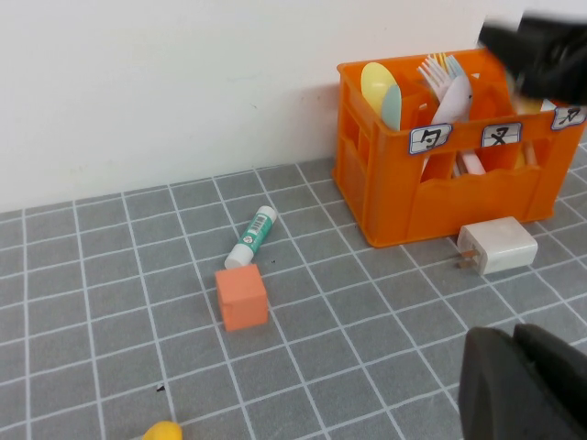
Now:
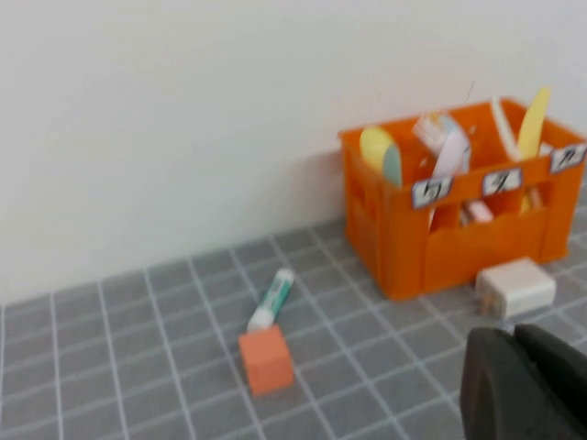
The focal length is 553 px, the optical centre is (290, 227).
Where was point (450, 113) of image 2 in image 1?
[455, 56]
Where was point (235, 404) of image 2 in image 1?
[207, 339]
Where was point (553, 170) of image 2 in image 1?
[554, 128]
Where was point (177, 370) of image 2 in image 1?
[150, 301]
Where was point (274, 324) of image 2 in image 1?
[253, 261]
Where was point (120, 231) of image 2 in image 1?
[98, 151]
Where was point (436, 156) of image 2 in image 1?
[438, 100]
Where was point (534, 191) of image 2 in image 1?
[531, 147]
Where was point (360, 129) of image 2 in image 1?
[363, 63]
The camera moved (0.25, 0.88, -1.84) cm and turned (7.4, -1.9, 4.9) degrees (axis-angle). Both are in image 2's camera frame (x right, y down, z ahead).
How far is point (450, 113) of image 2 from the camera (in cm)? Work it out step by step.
Match in image 1: (455, 56)
Lens distortion: small
With the camera's turn undone = (455, 56) rotated by (-7.4, 1.9, -4.9) degrees = (458, 117)
Parallax in x = 458 - 450 = 8 px, too small to triangulate
Depth by eye ≈ 61.6 cm
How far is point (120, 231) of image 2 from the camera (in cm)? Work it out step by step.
Match in image 1: (98, 151)
Lens distortion: small
With the camera's turn undone = (98, 151) rotated by (-7.4, 1.9, -4.9) degrees = (117, 239)
Parallax in y = 239 - 231 = 8 px, too small to triangulate
Depth by eye ≈ 61.2 cm
